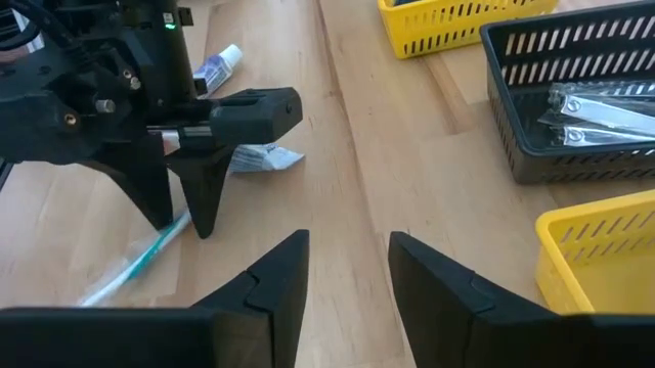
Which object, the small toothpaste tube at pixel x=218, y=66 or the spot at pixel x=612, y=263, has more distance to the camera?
the small toothpaste tube at pixel x=218, y=66
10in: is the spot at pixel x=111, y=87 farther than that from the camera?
no
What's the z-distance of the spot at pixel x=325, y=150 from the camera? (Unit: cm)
26.3cm
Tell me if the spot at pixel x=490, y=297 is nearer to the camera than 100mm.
yes
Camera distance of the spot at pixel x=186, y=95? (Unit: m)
0.198m
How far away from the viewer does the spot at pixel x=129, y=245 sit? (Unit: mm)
249mm
